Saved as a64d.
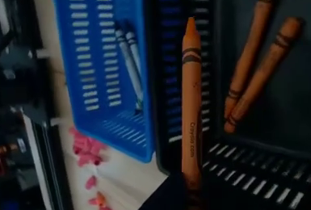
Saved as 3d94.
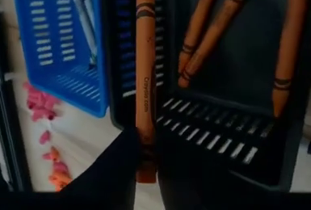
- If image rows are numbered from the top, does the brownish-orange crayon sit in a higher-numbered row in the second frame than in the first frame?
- No
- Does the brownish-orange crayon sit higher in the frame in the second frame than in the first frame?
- Yes
